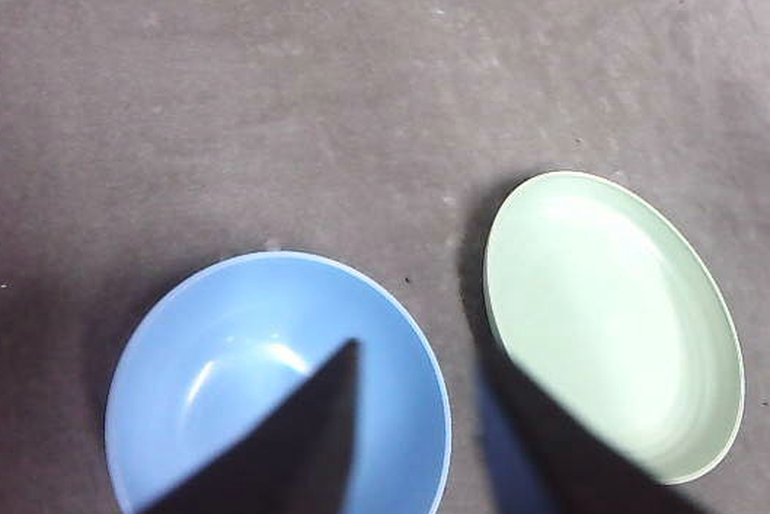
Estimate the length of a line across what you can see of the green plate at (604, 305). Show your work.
True span ≈ 19.6 cm
Opposite edges: (502, 205), (737, 430)
Apparent span = sqrt((737 - 502)^2 + (430 - 205)^2) = 325 px
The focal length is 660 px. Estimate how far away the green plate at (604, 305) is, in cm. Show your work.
Depth = focal length * true span / apparent span = 660 * 19.6 / 325 = 39.8 cm
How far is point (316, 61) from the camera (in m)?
0.426
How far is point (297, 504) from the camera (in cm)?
8.0
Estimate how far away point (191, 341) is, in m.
0.284
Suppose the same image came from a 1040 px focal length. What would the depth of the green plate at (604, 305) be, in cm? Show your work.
Depth = focal length * true span / apparent span = 1040 * 19.6 / 325 = 62.7 cm
